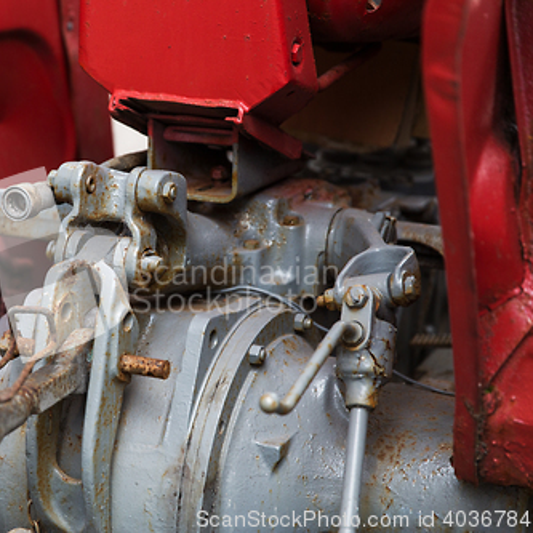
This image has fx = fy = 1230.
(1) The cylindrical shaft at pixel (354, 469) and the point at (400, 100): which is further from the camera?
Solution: The point at (400, 100)
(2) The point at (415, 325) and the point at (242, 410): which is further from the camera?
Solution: The point at (415, 325)
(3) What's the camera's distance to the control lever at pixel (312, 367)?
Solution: Around 1.27 m
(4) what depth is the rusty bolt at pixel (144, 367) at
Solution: Around 1.34 m
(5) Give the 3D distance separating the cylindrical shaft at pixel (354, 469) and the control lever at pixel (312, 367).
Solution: Around 0.13 m
